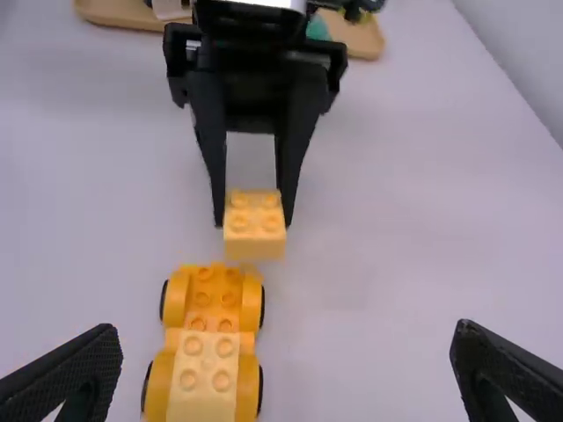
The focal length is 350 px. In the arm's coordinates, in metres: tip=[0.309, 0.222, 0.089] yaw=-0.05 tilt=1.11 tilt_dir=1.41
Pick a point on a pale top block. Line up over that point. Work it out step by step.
Pale top block: at (205, 373)
Spot straight below the gripper: (247, 399)
Offset right in the picture ≈ -0.022 m
Offset up in the picture ≈ 0.010 m
Picture right, in the arm's axes = (cos(yaw), sin(yaw)) = (cos(-0.05), sin(-0.05)) = (0.999, -0.050)
Picture up, in the arm's axes = (-sin(yaw), cos(yaw)) = (0.050, 0.999)
Move = offset right × picture right + offset up × picture up = -0.022 × (0.999, -0.050) + 0.010 × (0.050, 0.999) = (-0.021, 0.011) m
New position = tip + move = (0.309, 0.222) + (-0.021, 0.011) = (0.288, 0.233) m
Distance to move = √((-0.021)² + 0.011²) = 0.024 m
Lined up to begin with (within 0.02 m)? 0.024 ≥ 0.02, so no
